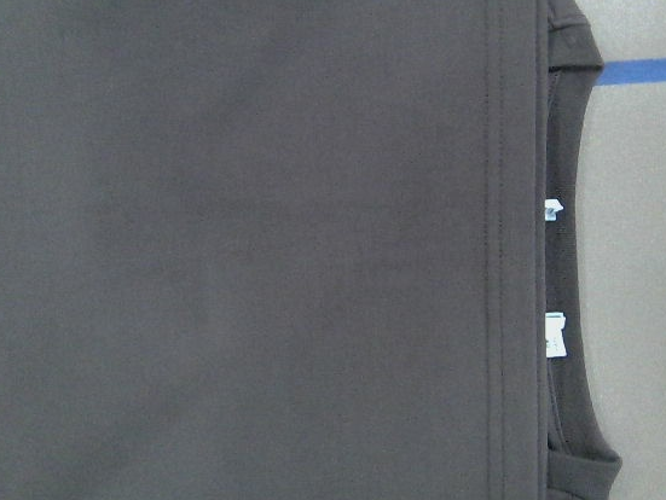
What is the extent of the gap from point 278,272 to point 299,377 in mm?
49

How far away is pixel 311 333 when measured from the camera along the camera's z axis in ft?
0.845

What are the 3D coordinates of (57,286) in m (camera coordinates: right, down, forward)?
(-0.135, 0.018, 0.275)

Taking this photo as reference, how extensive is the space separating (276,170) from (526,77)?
0.386 ft

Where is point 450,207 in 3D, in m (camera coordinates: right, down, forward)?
(0.052, -0.019, 0.248)

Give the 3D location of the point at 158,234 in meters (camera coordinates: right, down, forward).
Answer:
(-0.083, -0.007, 0.268)

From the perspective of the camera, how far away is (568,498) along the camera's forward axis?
9.47 inches

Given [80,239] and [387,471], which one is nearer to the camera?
[387,471]

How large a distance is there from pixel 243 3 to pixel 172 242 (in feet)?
0.386

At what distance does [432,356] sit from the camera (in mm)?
250

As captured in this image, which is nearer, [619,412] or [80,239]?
[619,412]

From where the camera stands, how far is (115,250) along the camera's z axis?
27.1 centimetres

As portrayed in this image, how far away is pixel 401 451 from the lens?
0.252 metres

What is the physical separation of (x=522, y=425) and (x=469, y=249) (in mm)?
80

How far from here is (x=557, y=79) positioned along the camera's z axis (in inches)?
9.45

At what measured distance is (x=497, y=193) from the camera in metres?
0.242

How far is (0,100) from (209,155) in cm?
11.3

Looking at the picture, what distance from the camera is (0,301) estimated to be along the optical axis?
0.918 ft

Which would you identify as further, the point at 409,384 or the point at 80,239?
the point at 80,239

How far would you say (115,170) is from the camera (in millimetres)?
271

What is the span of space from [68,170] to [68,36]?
66mm
